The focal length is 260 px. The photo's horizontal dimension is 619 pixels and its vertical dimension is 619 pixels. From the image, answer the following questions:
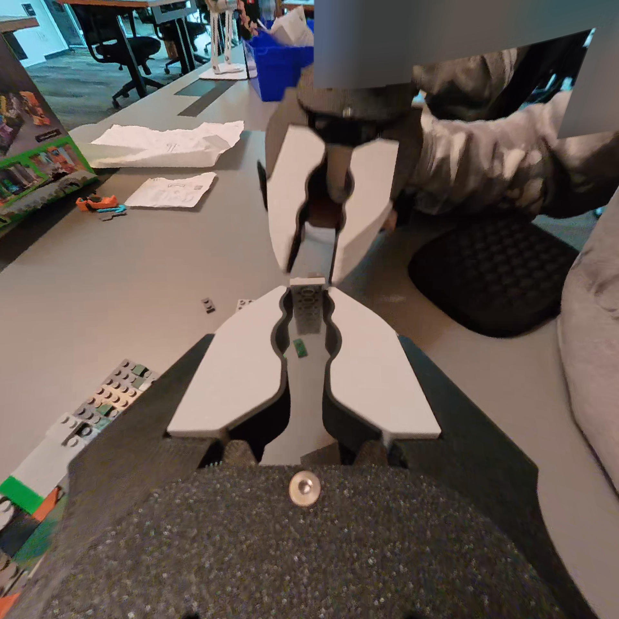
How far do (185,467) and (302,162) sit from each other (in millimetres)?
157

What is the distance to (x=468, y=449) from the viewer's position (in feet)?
0.197

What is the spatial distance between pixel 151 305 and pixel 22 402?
11.1 centimetres

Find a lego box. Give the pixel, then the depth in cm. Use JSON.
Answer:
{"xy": [30, 151], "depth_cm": 32.6}

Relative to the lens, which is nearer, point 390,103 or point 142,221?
point 390,103

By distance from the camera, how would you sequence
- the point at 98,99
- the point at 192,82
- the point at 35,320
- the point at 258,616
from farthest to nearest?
the point at 98,99 > the point at 192,82 > the point at 35,320 > the point at 258,616

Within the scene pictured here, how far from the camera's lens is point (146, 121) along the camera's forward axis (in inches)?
23.31

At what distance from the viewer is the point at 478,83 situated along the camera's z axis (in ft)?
2.218

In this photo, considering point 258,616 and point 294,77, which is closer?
point 258,616

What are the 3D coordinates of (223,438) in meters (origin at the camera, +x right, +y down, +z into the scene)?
(-0.020, 0.031, 0.062)

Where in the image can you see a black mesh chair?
[486,278]

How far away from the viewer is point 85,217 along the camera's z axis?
0.341 metres

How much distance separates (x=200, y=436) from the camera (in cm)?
6.2

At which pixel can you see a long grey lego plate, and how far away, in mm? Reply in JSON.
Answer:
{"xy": [307, 309], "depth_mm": 134}

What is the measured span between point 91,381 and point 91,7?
3629 millimetres

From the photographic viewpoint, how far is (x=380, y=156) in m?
0.153

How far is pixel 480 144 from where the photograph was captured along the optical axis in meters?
0.256

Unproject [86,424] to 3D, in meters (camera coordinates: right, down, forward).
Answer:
(-0.157, 0.081, 0.183)

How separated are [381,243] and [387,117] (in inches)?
6.47

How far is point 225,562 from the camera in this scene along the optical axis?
0.040 metres
